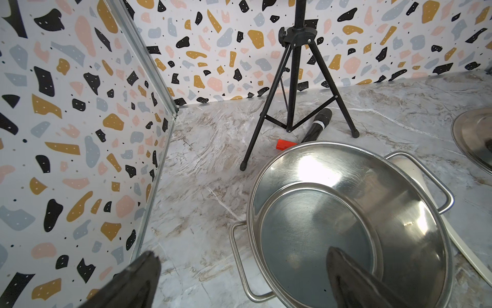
How should I move, left or right, to get my gripper in line with the handle at (258,298)?
Answer:
Right.
Gripper needs to go left or right to reach the large shiny steel pot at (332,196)?
Answer:
Right.
